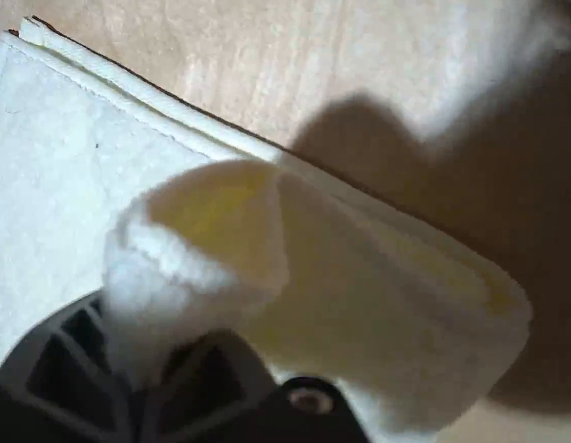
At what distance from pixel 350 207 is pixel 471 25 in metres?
0.054

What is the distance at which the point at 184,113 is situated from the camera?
0.168 meters

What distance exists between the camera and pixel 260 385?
86 millimetres

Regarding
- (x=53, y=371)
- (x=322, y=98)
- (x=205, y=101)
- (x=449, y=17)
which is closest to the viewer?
(x=53, y=371)

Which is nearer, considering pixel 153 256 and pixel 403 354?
pixel 153 256

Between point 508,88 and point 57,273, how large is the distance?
7.25 inches

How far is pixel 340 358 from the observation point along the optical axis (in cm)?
14.0

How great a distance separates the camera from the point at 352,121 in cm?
14.1

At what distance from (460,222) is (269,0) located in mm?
80

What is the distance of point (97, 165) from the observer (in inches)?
7.33

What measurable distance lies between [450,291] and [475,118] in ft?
0.135

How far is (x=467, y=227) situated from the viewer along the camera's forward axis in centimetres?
13.3

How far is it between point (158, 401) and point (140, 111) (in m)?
0.121

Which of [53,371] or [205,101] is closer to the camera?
[53,371]

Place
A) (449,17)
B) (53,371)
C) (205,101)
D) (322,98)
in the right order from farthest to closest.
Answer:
(205,101) > (322,98) > (449,17) > (53,371)

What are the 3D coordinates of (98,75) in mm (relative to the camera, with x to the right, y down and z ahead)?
(-72, -57, 183)

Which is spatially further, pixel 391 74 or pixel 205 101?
pixel 205 101

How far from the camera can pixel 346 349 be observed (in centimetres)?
13.9

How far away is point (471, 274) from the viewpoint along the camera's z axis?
132mm

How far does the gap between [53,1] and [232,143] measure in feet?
0.370

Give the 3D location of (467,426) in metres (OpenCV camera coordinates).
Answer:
(0.049, 0.054, 0.142)

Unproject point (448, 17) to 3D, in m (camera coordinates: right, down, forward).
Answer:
(0.040, -0.048, 0.122)

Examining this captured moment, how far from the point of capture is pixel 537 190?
123 mm
